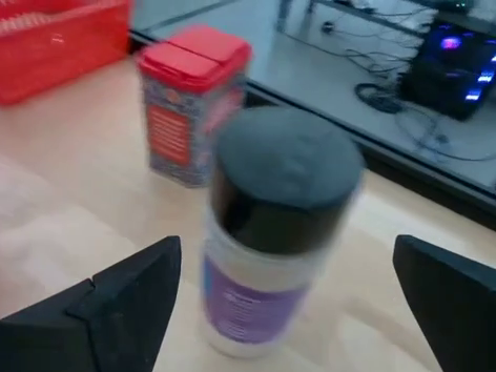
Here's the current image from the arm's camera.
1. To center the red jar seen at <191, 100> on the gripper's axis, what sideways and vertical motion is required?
44 millimeters left / 37 millimeters up
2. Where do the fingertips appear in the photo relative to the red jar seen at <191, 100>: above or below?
below
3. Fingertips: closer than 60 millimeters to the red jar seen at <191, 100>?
no
